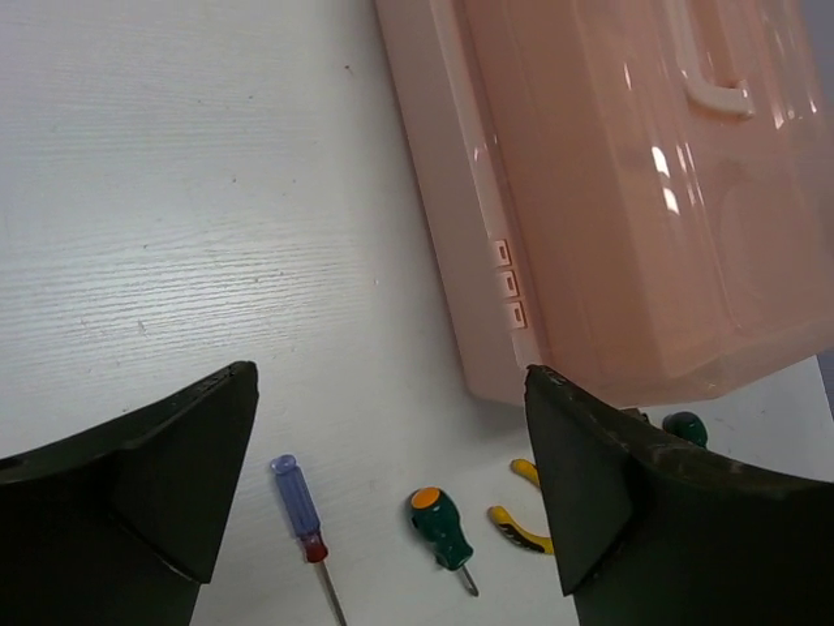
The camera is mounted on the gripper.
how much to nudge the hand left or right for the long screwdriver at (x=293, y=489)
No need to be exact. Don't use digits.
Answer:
left by seventy millimetres
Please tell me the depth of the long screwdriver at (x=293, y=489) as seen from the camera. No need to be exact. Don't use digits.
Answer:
three hundred thirty-eight millimetres
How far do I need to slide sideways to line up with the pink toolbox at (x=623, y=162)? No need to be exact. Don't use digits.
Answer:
right by one hundred eleven millimetres
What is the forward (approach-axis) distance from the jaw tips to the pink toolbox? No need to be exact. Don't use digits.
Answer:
one hundred thirty-seven millimetres
